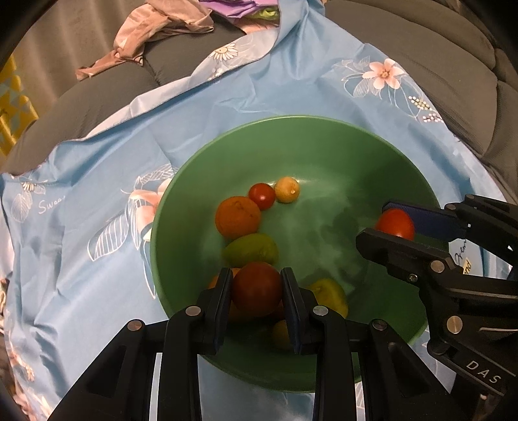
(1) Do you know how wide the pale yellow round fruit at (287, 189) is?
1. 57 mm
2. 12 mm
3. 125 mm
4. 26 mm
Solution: 4
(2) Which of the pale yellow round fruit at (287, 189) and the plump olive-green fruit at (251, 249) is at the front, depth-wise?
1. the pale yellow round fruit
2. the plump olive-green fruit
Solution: 2
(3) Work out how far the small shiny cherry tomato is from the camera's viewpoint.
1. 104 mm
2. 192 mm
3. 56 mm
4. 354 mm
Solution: 2
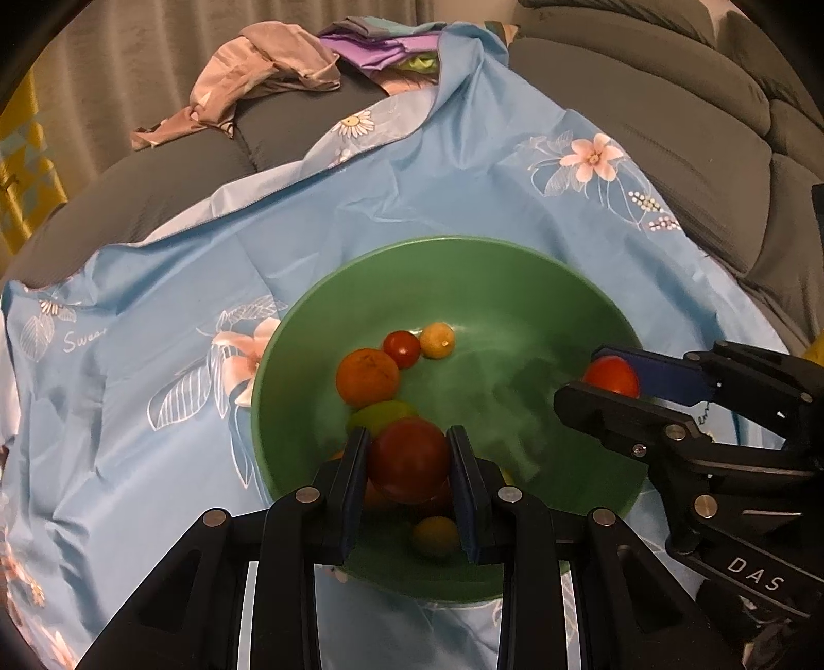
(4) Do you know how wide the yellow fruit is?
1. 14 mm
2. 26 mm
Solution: 2
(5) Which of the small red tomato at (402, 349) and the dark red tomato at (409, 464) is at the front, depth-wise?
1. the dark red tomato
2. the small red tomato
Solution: 1
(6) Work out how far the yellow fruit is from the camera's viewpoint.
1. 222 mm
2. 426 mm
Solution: 1
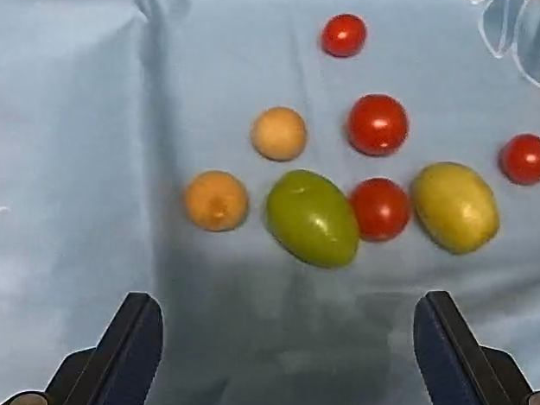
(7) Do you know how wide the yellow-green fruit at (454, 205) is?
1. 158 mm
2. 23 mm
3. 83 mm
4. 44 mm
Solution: 4
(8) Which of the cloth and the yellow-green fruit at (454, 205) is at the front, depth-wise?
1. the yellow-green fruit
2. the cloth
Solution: 1
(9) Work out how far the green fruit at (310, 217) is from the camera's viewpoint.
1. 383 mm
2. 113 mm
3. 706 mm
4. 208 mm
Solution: 4
